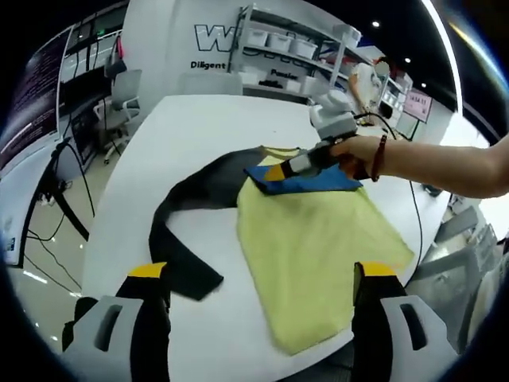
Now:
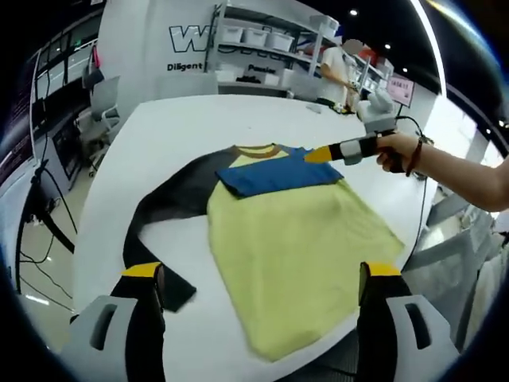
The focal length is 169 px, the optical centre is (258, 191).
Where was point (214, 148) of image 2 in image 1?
[242, 147]
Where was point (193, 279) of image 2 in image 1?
[220, 268]
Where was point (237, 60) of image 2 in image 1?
[260, 63]
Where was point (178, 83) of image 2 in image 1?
[202, 81]
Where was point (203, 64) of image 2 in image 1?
[226, 65]
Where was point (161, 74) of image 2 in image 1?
[184, 71]
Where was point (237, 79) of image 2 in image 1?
[259, 83]
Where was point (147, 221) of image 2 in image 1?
[176, 209]
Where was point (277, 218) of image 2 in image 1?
[302, 217]
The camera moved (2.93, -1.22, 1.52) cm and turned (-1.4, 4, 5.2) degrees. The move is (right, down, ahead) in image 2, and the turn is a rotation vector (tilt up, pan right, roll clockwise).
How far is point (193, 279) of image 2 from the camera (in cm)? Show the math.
Same point in image 1: (220, 268)
Lens distortion: too large to triangulate
Depth by eye: about 18.4 cm
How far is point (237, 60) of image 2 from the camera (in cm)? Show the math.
Same point in image 1: (260, 63)
Lens distortion: too large to triangulate
Depth by eye: about 206.0 cm
